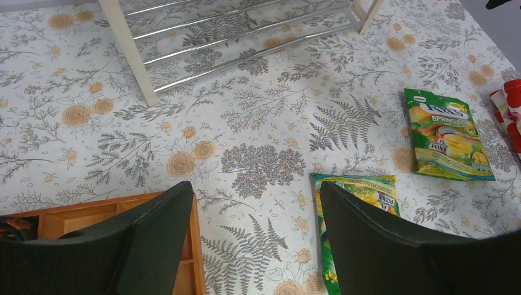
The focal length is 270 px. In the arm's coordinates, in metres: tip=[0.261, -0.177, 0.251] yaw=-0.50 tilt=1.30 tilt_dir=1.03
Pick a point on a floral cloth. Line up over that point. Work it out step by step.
Floral cloth: pixel (293, 115)
Where the gripper would land: (237, 234)
Offset right in the picture ≈ 0.089 m
Offset up in the picture ≈ 0.196 m
Picture right, in the arm's axes = (cos(yaw), sin(yaw)) = (cos(-0.50), sin(-0.50)) = (0.878, -0.479)
Picture up, in the arm's axes = (-sin(yaw), cos(yaw)) = (0.479, 0.878)
Move = offset right * picture right + offset up * picture up = 0.089 * (0.878, -0.479) + 0.196 * (0.479, 0.878) = (0.172, 0.129) m
Target = tip + move = (0.261, -0.177) + (0.172, 0.129) = (0.433, -0.048) m
Distance to move = sqrt(0.172^2 + 0.129^2) = 0.215 m
Lined up to begin with (within 0.02 m)? 0.215 >= 0.02, so no
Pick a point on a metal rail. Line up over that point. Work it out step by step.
Metal rail: pixel (274, 26)
Where the gripper would land: (237, 234)
Offset right in the picture ≈ 0.053 m
Offset up in the picture ≈ 0.368 m
Picture right, in the arm's axes = (cos(yaw), sin(yaw)) = (cos(-0.50), sin(-0.50)) = (0.878, -0.479)
Picture up, in the arm's axes = (-sin(yaw), cos(yaw)) = (0.479, 0.878)
Move = offset right * picture right + offset up * picture up = 0.053 * (0.878, -0.479) + 0.368 * (0.479, 0.878) = (0.223, 0.298) m
Target = tip + move = (0.261, -0.177) + (0.223, 0.298) = (0.484, 0.121) m
Distance to move = sqrt(0.223^2 + 0.298^2) = 0.372 m
Lined up to begin with (within 0.02 m)? 0.372 >= 0.02, so no
